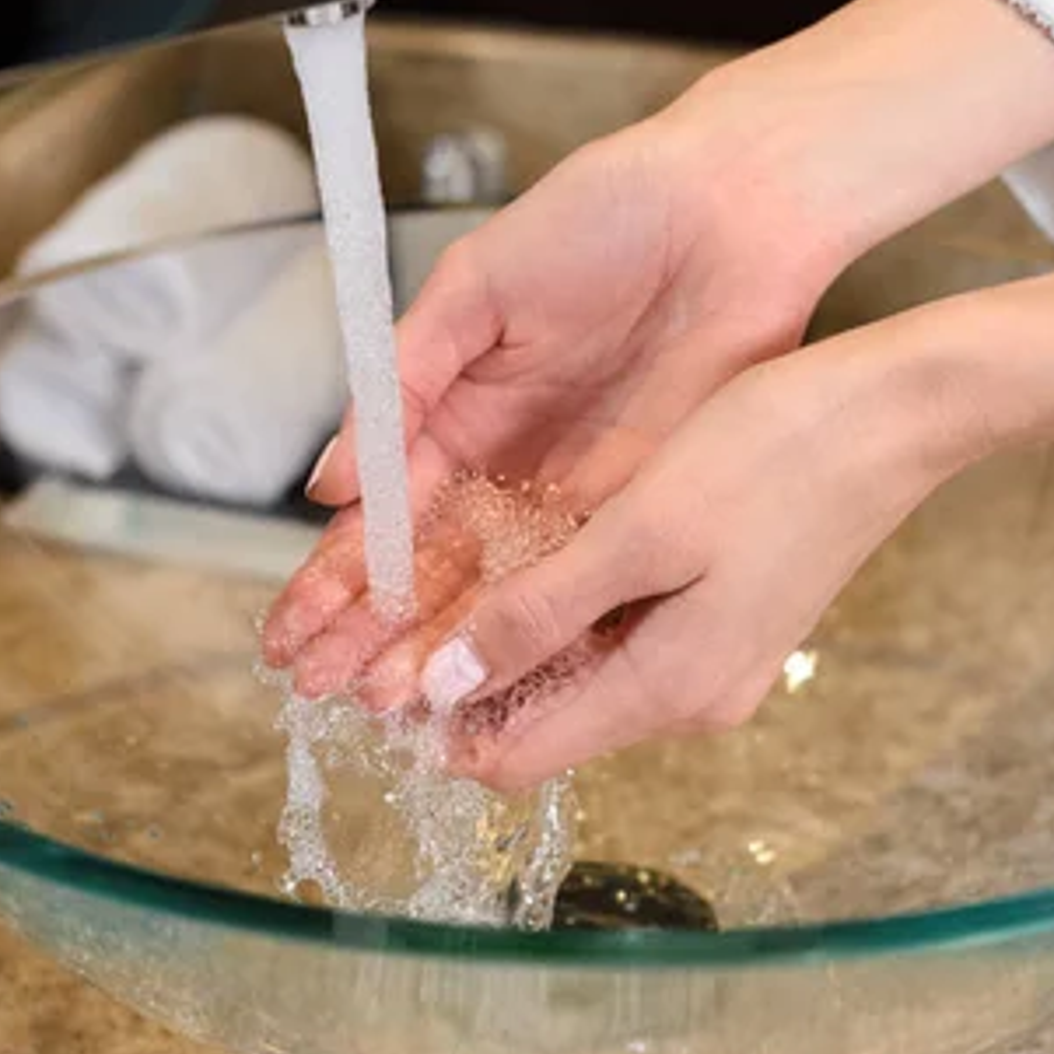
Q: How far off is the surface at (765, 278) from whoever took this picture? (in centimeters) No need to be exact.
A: 108
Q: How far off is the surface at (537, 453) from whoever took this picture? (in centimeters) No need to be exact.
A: 112
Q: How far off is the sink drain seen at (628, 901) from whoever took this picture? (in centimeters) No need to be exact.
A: 109
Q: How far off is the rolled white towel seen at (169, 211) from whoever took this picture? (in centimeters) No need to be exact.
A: 137
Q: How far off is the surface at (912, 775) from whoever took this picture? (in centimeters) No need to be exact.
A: 115
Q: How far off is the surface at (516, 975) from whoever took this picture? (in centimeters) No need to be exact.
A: 82
